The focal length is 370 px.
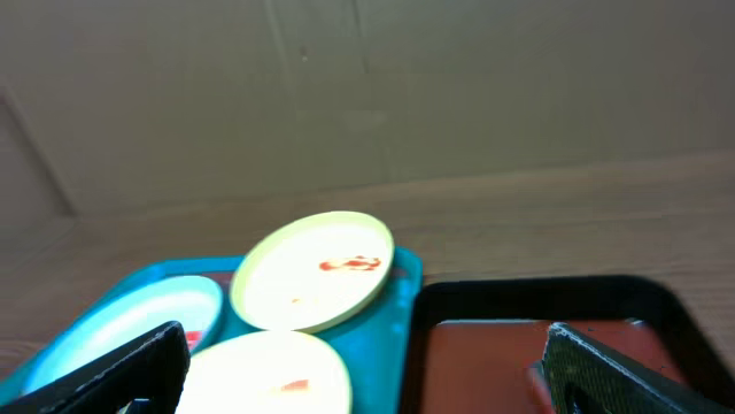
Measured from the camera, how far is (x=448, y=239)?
1.491ft

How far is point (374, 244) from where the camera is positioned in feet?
1.444

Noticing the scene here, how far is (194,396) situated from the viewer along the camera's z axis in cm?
31.0

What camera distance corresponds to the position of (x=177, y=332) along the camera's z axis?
0.298 ft

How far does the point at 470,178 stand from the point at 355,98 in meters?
0.225

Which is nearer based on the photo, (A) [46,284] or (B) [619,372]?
(B) [619,372]

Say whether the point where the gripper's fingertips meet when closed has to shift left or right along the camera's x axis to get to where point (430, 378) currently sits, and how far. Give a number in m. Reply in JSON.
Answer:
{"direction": "right", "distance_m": 0.050}

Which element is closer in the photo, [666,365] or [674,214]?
[666,365]

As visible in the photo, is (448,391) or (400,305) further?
(400,305)

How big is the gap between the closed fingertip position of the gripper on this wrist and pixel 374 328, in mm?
264

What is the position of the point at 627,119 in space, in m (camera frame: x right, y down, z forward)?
(0.369, -0.121, 0.517)

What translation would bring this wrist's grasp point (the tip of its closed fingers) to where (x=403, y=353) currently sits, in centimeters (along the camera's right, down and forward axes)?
(2.9, 7.2, 17.4)

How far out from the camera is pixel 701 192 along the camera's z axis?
1.379ft

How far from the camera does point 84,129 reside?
2.583ft

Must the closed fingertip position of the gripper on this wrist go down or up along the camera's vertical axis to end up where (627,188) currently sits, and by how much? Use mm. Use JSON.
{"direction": "up", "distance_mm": 57}

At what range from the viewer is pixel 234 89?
2.146 feet

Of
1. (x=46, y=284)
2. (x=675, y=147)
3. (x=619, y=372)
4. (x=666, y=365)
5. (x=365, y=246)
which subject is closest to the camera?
(x=619, y=372)

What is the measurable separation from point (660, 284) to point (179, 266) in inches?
21.28

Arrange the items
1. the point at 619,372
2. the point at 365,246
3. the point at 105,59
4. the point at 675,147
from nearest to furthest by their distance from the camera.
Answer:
the point at 619,372 < the point at 365,246 < the point at 675,147 < the point at 105,59

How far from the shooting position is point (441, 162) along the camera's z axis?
24.25 inches

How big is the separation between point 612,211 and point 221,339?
1.494 ft

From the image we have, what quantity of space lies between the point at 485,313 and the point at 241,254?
1.169 ft

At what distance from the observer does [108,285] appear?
54.7 centimetres

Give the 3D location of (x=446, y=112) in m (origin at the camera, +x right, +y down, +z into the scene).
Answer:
(0.127, -0.144, 0.578)

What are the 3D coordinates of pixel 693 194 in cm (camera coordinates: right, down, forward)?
(37.4, -1.2, 41.9)

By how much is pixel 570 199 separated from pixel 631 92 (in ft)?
0.590

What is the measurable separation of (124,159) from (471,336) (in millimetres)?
803
